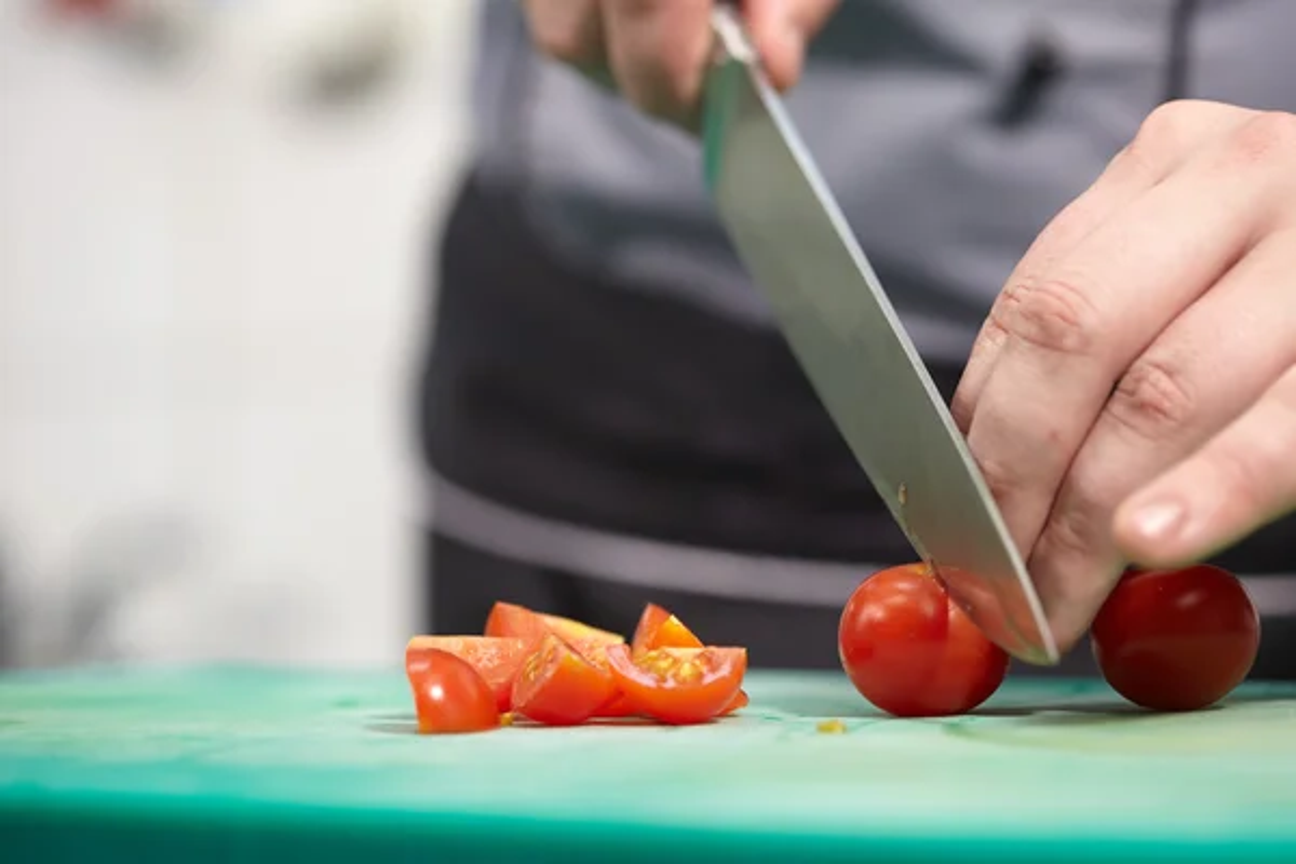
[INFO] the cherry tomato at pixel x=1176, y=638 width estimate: 1.3in
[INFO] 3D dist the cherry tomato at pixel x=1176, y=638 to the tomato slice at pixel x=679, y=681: 3.8in
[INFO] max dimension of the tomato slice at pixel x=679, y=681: 1.0in
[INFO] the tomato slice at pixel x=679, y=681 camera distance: 20.1in
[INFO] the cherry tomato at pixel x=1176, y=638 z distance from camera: 20.1in
